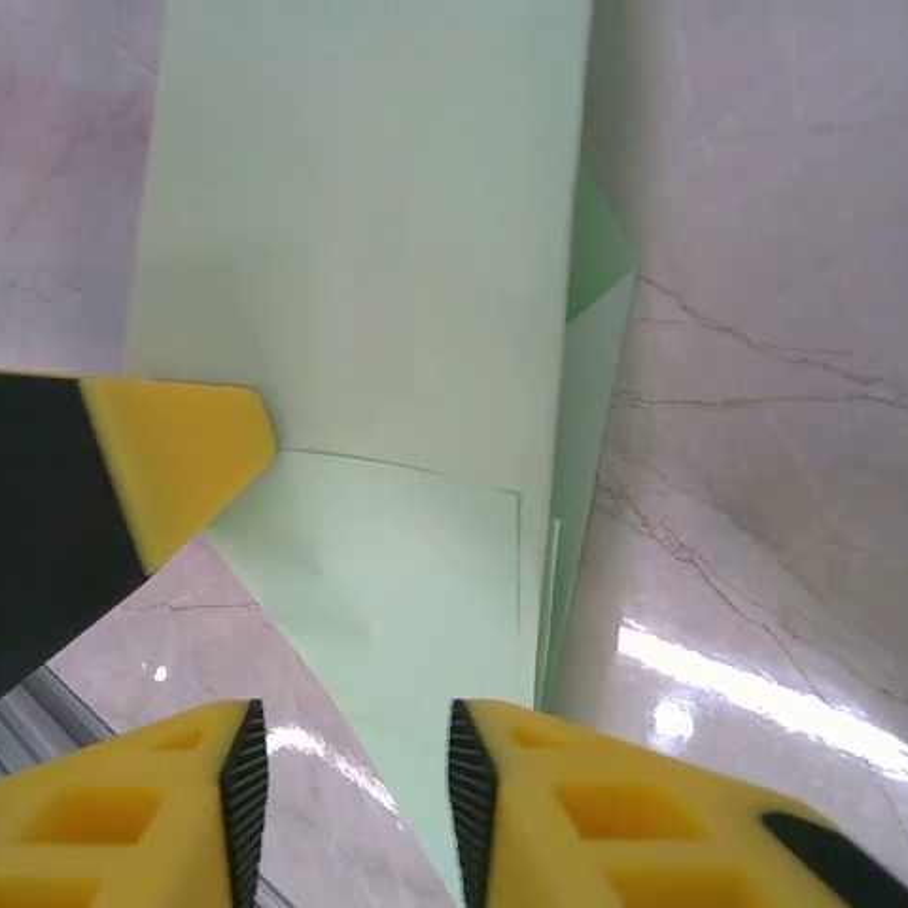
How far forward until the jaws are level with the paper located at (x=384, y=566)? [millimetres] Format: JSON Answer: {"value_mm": 58}
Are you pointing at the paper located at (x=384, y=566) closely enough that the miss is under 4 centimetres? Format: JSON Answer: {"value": true}
